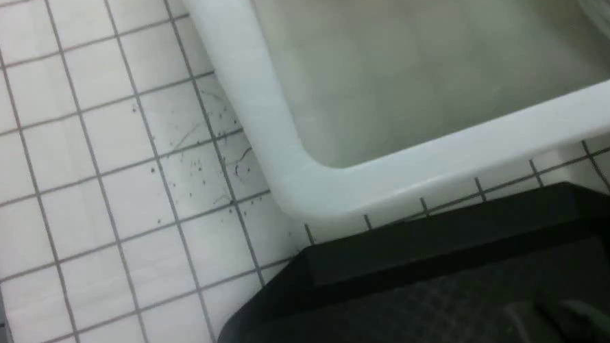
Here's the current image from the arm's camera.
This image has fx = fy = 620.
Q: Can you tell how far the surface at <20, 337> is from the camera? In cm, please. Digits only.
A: 39.5
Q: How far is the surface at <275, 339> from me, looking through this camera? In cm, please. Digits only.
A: 39.3
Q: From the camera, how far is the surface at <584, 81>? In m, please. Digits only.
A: 0.438
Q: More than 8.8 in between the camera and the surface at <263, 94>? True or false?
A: True
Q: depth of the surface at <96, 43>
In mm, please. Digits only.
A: 451
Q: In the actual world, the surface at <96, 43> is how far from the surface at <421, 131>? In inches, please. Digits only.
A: 9.4
